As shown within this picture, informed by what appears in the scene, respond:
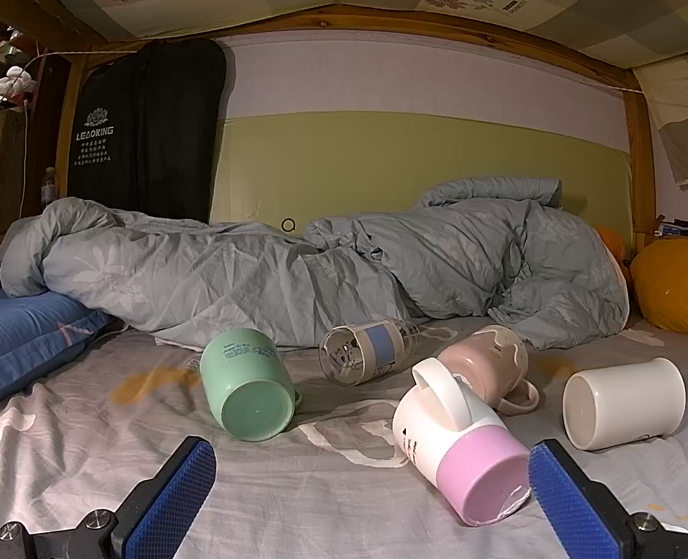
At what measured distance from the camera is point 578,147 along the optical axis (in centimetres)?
105.4

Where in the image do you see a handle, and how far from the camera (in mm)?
(453,402), 224 mm

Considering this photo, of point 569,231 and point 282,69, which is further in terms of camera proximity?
point 282,69

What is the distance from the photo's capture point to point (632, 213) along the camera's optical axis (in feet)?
3.55

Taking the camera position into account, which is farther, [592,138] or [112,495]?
[592,138]

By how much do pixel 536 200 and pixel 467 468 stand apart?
0.85 meters

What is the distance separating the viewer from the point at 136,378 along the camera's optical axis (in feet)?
1.46

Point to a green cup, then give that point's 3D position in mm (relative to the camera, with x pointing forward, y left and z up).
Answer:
[249,388], at (307, 84, -93)

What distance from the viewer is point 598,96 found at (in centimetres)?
102.8

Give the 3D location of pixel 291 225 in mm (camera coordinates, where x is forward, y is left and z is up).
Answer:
(1042, 149, 156)

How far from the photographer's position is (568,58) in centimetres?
96.5

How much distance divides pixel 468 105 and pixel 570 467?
3.829 ft

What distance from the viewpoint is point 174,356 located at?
20.74 inches

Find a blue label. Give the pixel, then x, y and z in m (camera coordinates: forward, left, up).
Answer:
(368,349), at (0.458, -0.031, -0.087)

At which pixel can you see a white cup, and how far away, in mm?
(622,403), 238 mm

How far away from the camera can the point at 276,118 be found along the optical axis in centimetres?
100.3

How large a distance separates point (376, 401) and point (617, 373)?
0.26 metres

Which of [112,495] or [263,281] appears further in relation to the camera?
[263,281]

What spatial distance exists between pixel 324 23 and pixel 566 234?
91.5 centimetres

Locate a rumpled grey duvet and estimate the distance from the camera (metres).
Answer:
(311,274), 0.636 metres

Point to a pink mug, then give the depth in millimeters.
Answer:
(492,364), 342 millimeters

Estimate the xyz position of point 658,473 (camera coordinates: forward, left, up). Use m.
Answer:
(0.190, -0.258, -0.149)

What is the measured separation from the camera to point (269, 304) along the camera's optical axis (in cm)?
58.2
